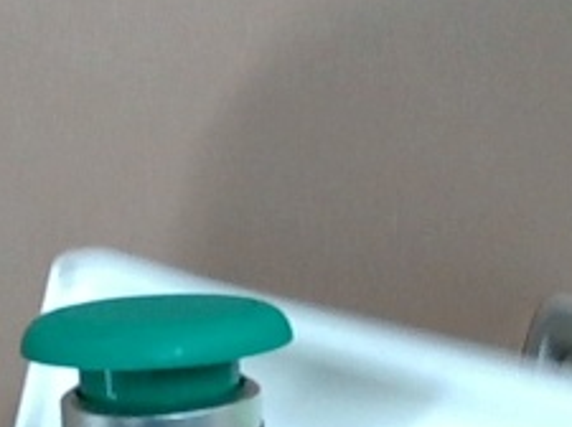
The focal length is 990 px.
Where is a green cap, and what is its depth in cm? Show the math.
Pixel: (151, 354)
Opposite edges: (24, 354), (252, 354)
Size in the image = 252 − 24 = 228 px
True size ≈ 3.2 cm
Distance = focal length × true size ÷ size in the image = 990 × 3.2 ÷ 228 = 13.9 cm
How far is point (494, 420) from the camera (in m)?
0.286
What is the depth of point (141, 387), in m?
0.136
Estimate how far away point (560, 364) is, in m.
0.312
